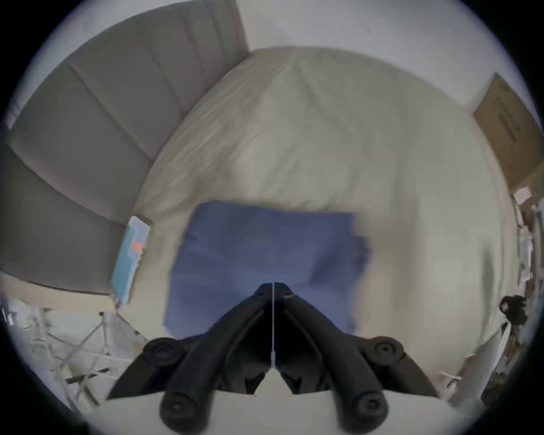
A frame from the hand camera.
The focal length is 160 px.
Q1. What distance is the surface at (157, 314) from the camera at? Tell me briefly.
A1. Depth: 7.7 inches.

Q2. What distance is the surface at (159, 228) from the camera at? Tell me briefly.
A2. Depth: 9.3 inches.

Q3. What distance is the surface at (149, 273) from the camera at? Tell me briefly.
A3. Depth: 8.5 inches.

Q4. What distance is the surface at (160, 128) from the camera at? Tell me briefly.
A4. Depth: 11.5 inches.

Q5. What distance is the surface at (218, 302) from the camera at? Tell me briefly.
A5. Depth: 7.5 inches.

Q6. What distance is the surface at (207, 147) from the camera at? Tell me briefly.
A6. Depth: 11.2 inches.

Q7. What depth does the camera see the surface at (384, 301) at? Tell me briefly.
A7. Looks like 6.8 inches.

